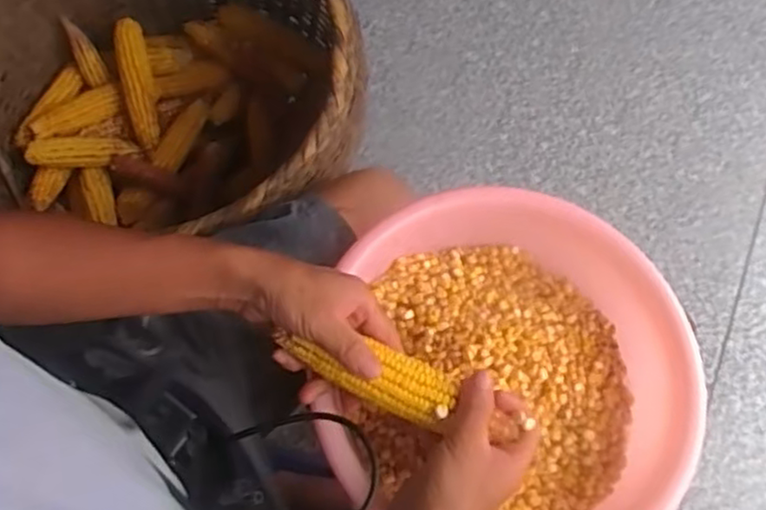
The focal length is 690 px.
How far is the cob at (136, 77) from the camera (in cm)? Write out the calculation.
Endpoints: (122, 18), (153, 151)
Actual span ~ 19.4 cm
Apparent span = sqrt((153 - 122)**2 + (151 - 18)**2) = 137 px
Distance = focal length * actual span / apparent span = 690 * 19.4 / 137 = 97.7 cm
